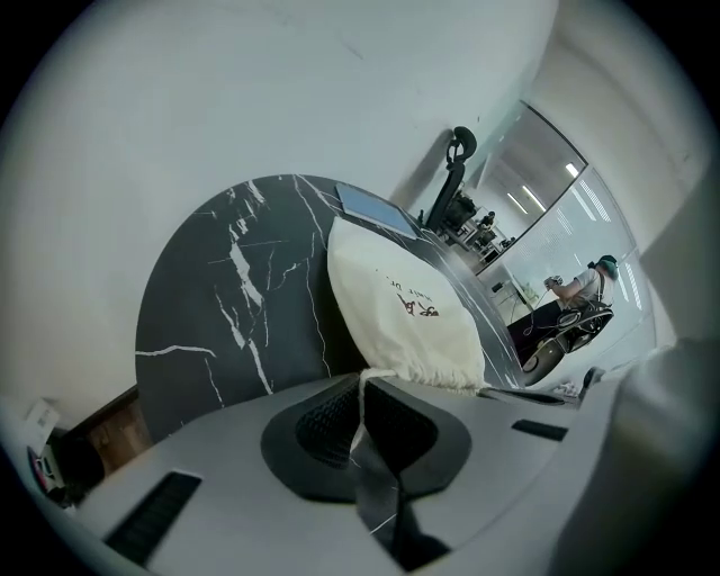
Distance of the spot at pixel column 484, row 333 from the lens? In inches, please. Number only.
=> 12.9
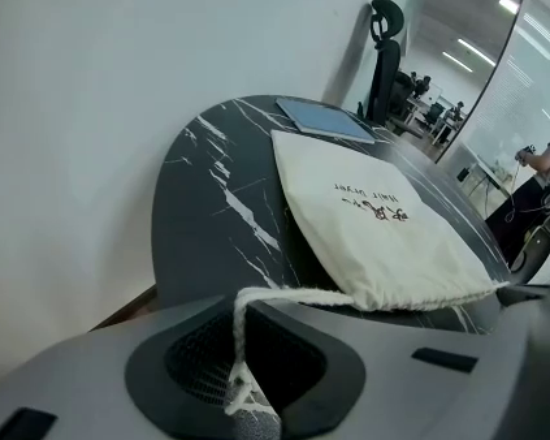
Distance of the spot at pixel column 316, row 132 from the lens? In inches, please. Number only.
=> 14.2
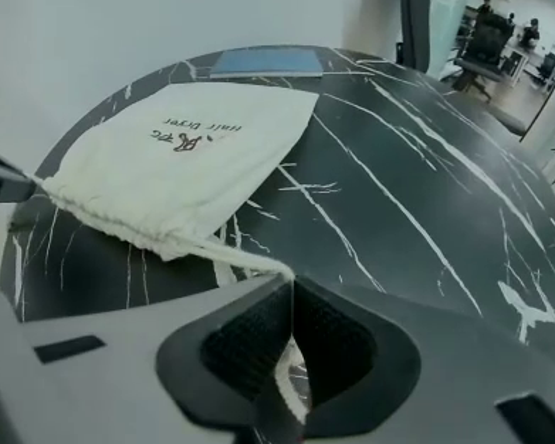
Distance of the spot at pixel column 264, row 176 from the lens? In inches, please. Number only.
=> 7.8
